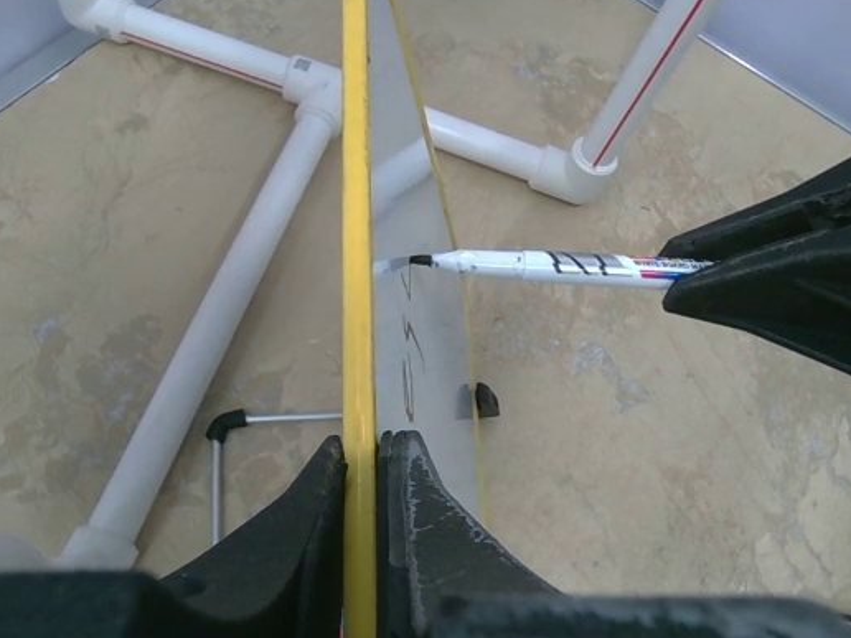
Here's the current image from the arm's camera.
| jaw tips to the marker at (523,264) forward along the approach axis (mm) | 80 |
| sideways alignment to the marker at (523,264) (mm) | right by 42 |
